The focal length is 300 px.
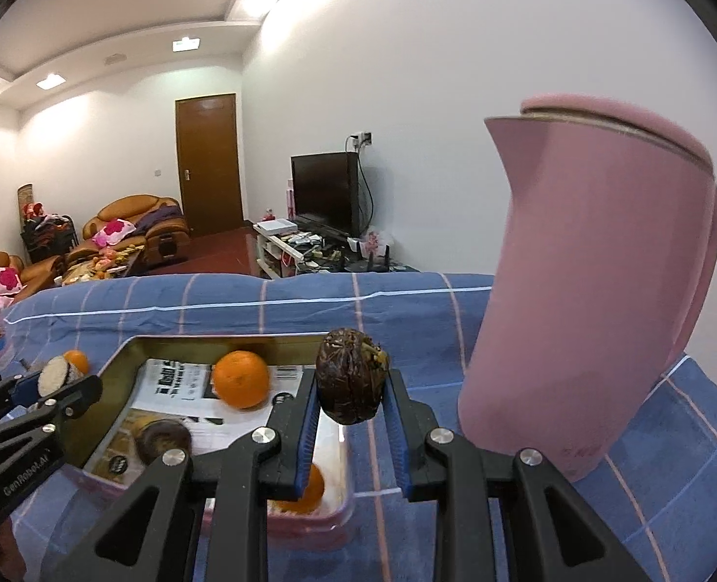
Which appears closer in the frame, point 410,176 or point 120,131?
point 410,176

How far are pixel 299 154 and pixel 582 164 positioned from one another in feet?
8.187

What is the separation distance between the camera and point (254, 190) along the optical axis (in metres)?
3.635

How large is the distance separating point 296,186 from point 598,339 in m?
2.127

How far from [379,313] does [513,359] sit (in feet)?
0.463

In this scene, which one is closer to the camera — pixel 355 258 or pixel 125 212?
pixel 355 258

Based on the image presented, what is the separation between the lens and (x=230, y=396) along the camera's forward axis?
0.200 meters

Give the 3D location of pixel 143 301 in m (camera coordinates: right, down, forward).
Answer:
(-0.242, 0.010, 0.276)

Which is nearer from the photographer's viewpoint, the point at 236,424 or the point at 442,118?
the point at 236,424

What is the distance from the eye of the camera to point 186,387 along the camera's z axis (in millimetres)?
225

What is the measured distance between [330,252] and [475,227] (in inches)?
29.51

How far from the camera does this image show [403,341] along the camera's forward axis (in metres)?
0.260

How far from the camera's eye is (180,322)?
0.266m

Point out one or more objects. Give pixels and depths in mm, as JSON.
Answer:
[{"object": "dark wrinkled passion fruit", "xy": [352, 374], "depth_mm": 105}, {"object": "tall pink kettle", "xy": [595, 297], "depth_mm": 96}]

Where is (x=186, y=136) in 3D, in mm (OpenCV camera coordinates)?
(-2390, -2207, 3320)

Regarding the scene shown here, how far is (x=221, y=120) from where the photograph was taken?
351.1 cm

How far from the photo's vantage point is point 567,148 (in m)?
0.089

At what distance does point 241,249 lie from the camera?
3351mm
